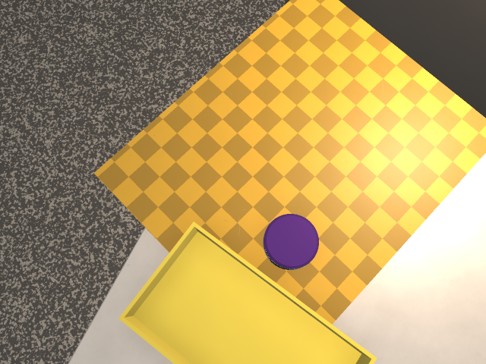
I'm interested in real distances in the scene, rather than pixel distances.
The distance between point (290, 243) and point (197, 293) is 6.4 in.
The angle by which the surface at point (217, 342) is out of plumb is 90 deg.
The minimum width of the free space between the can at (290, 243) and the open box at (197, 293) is 1.0 in.
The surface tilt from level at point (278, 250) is 0 deg.
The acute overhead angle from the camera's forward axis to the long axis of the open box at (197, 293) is 53 deg.
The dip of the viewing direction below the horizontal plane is 75 deg.
